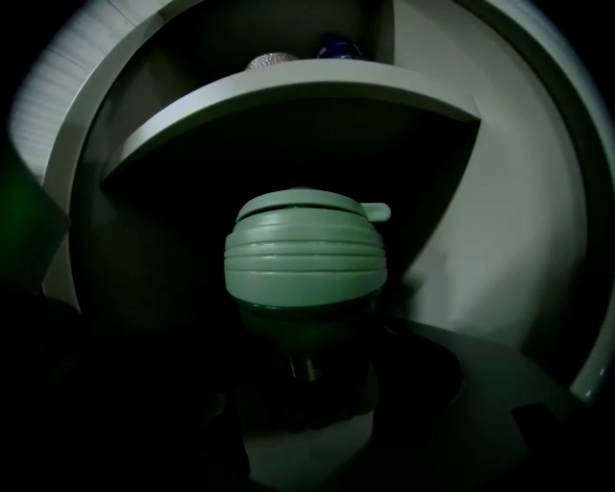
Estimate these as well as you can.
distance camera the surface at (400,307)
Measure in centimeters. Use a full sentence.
The depth of the surface at (400,307) is 15.0cm.

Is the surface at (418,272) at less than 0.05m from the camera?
no

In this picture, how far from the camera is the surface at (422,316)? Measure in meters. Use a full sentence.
The z-distance from the camera to the surface at (422,316) is 0.113m.

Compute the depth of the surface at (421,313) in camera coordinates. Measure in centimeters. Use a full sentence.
From where the picture was taken, the surface at (421,313) is about 11.4cm away.

